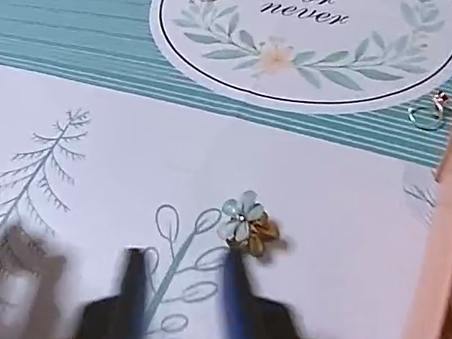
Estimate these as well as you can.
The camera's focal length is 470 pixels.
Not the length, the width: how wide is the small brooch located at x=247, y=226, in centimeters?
2.0 centimeters
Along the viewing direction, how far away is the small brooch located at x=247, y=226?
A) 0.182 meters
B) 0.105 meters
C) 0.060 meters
A
